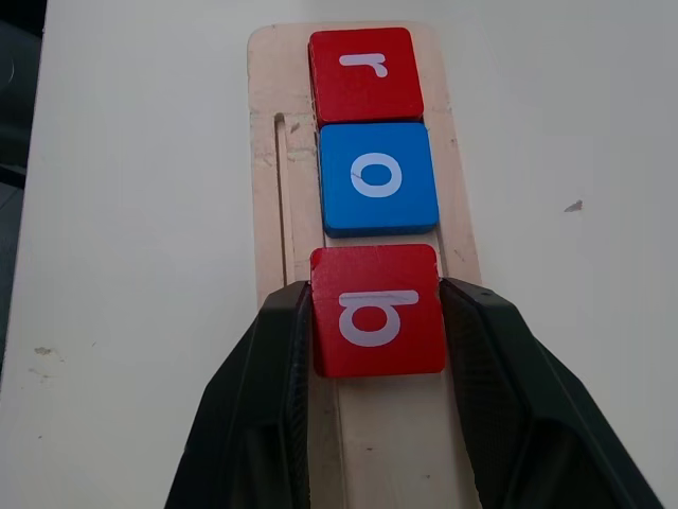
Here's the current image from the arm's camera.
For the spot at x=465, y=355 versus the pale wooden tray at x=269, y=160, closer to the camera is the spot at x=465, y=355.
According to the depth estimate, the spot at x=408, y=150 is 112 millimeters from the camera.
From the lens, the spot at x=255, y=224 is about 116 millimeters away.
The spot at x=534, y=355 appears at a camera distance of 68 millimeters.
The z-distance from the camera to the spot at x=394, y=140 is 112 millimeters.
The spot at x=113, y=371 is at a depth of 119 millimeters.
